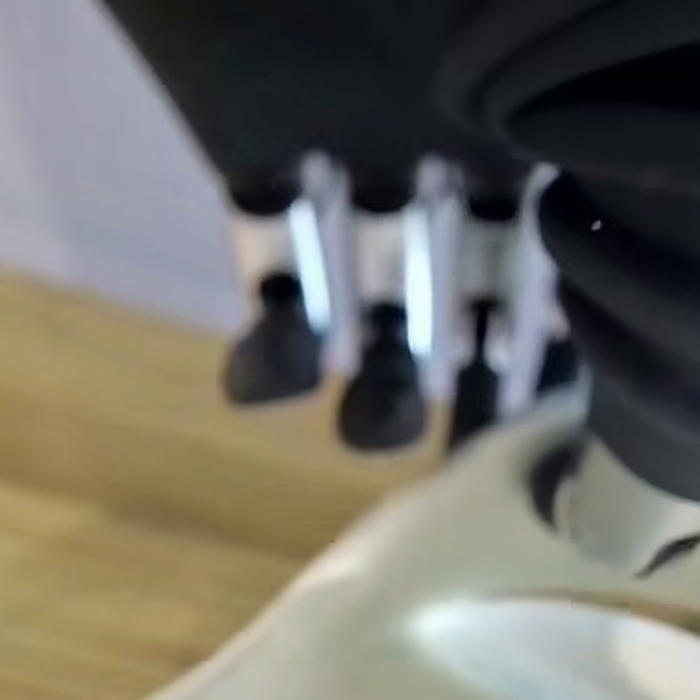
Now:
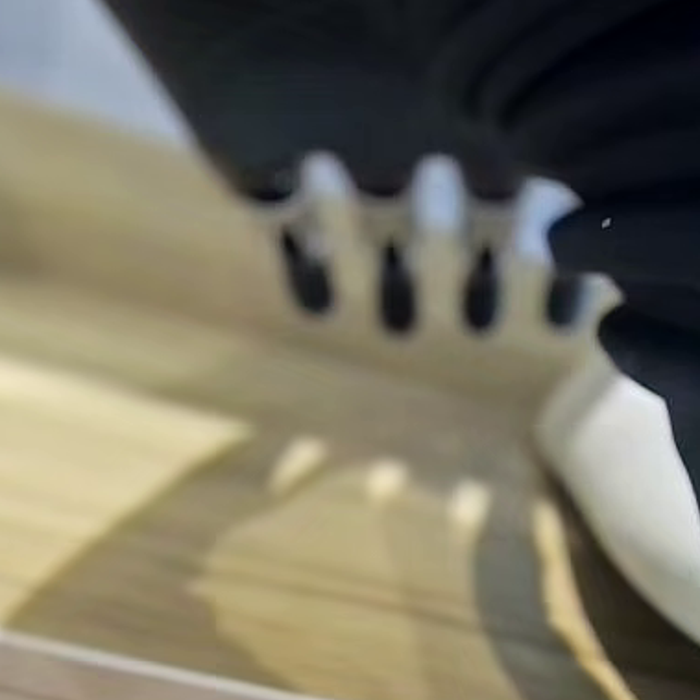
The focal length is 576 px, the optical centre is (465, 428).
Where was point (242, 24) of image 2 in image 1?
on the gripper
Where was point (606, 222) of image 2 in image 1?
on the gripper
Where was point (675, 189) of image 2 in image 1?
on the gripper
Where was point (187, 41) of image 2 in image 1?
on the gripper
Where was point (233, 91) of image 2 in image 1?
on the gripper
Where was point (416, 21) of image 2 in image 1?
on the gripper
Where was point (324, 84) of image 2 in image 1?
on the gripper
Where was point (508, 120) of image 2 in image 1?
on the gripper
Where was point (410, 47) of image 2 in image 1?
on the gripper
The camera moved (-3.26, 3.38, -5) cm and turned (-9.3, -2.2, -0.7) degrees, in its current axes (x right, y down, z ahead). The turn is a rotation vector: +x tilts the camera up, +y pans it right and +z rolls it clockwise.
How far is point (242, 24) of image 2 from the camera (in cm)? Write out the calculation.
In image 1: it moves with the camera, so can't triangulate
Depth by eye ≈ 7.3 cm
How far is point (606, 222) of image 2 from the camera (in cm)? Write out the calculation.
In image 1: it moves with the camera, so can't triangulate
Depth by eye ≈ 6.8 cm
